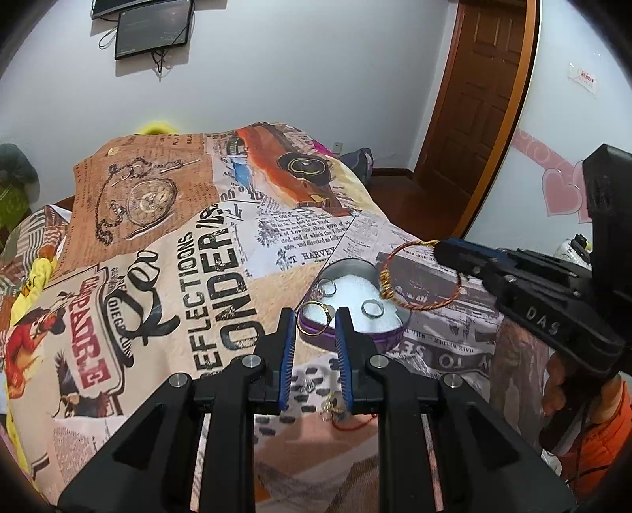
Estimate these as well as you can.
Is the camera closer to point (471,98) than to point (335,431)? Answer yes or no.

No.

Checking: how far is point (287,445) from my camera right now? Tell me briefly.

Estimated at 13.2 cm.

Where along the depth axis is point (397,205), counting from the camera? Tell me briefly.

Somewhere near 174.0 cm.

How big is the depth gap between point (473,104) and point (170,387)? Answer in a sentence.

It's 123.8 cm deeper.

